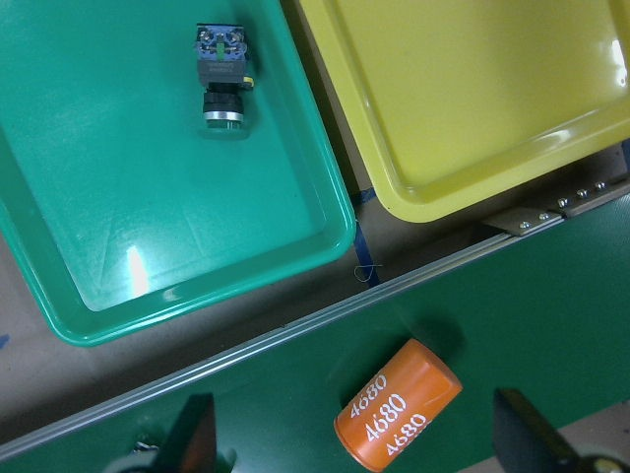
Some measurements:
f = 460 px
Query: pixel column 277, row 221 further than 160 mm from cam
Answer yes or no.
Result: Yes.
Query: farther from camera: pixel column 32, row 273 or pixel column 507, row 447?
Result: Pixel column 32, row 273.
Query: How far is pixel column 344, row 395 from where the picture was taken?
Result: About 328 mm.
